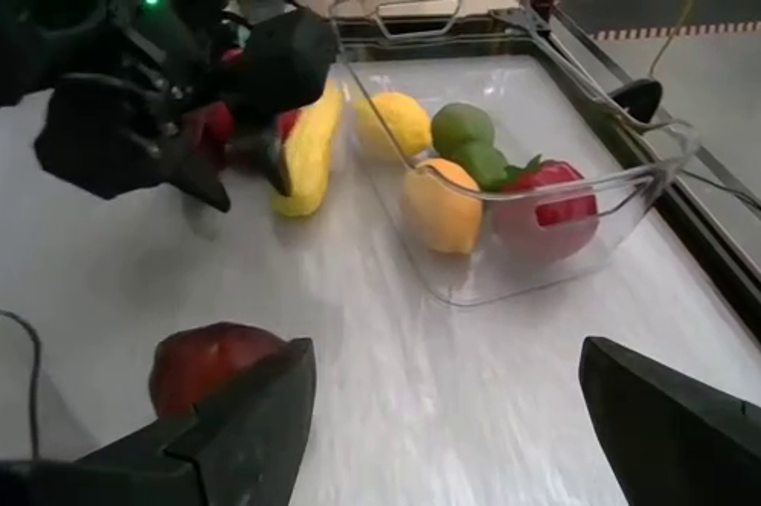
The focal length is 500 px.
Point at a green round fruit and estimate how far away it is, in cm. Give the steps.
Location: (462, 124)
Edges: (432, 136), (490, 117)
Size in pixels = √((490 - 432)² + (136 - 117)²) = 61 px
True size ≈ 5.3 cm
Depth = focal length · true size / size in pixels = 500 · 5.3 / 61 = 43.4 cm
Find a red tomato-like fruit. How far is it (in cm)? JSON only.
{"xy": [546, 226], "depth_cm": 28.9}
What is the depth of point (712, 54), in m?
2.749
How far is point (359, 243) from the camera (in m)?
0.368
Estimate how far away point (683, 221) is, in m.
0.393
